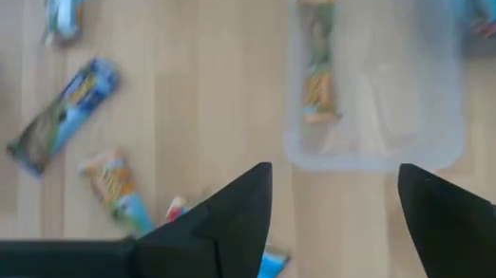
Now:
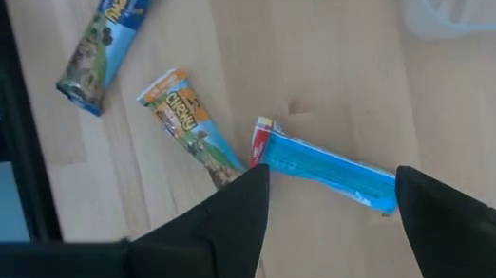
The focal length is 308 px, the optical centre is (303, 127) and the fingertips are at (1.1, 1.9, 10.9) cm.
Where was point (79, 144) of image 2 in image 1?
[12, 200]
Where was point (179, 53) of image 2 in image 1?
[122, 136]
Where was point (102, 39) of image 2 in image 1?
[58, 118]
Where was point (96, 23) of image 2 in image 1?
[56, 105]
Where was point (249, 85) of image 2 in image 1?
[174, 169]
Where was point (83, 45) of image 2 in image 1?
[40, 120]
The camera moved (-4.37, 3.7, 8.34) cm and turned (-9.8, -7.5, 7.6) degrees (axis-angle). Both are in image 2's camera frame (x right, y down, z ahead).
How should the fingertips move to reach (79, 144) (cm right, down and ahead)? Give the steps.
In image 1: (12, 200)
Lens distortion: small
With the camera's turn undone = (12, 200) rotated by (9.8, 7.5, -7.6) degrees = (95, 172)
Disparity in y = 172 − 144 = 28 px
Pixels from centre = 172 − 127 = 45 px
Depth = (focal length × move down − pixels from centre × move ahead) ÷ disparity = (308 × 3.7 − 45 × 8.34) ÷ 28 = (1139.6 − 375.3) ÷ 28 = 764.3 ÷ 28 = 27.3 cm
Right of the camera ≈ -20.1 cm
Down from the camera ≈ 1.5 cm
Offset = (right, down, depth) − fingertips = (-20.1, 1.5, 27.3) − (1.1, 1.9, 10.9) = (-21.2, -0.4, 16.4) cm
Is that point where the fingertips would close? no
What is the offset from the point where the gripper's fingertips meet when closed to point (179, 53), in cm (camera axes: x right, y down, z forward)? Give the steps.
In image 1: (122, 136)
Lens distortion: small
With the camera's turn undone = (122, 136) rotated by (9.8, 7.5, -7.6) degrees = (171, 104)
Disparity in y = 104 − 53 = 51 px
Pixels from centre = 104 − 127 = -23 px
Depth = (focal length × move down − pixels from centre × move ahead) ÷ disparity = (308 × 3.7 − (-23) × 8.34) ÷ 51 = (1139.6 − (-191.82)) ÷ 51 = 1331.42 ÷ 51 = 26.1 cm
Right of the camera = (x − centre x) × depth ÷ focal length = (179 − 303) × 26.1 ÷ 308 = -10.5 cm
Down from the camera = (y − centre y) × depth ÷ focal length = (53 − 127) × 26.1 ÷ 308 = -6.3 cm
Offset = (right, down, depth) − fingertips = (-10.5, -6.3, 26.1) − (1.1, 1.9, 10.9) = (-11.6, -8.2, 15.2) cm
Is that point where the fingertips would close? no
